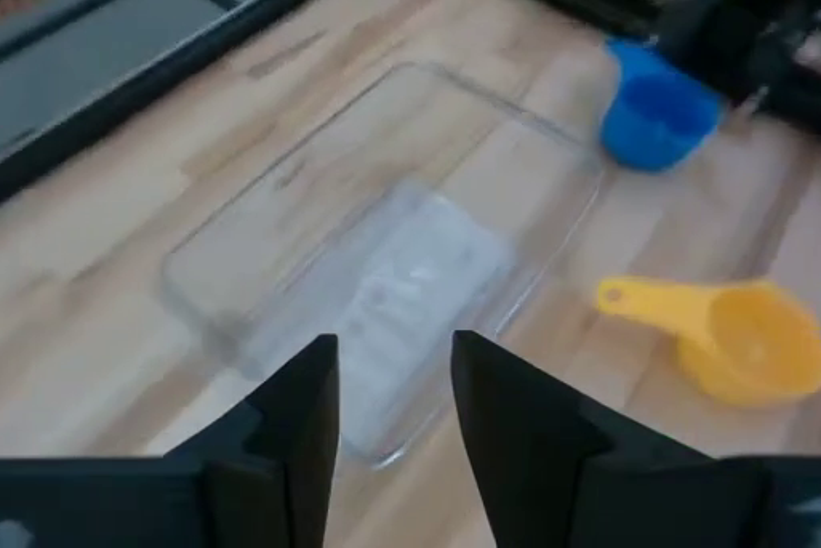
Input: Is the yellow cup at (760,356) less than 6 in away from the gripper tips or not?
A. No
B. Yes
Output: A. No
